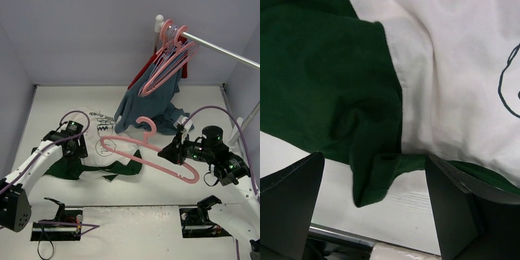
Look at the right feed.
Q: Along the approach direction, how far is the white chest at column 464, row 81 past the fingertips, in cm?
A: Still 6.3 cm.
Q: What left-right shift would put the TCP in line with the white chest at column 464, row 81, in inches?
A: Just about 2.9 in right.
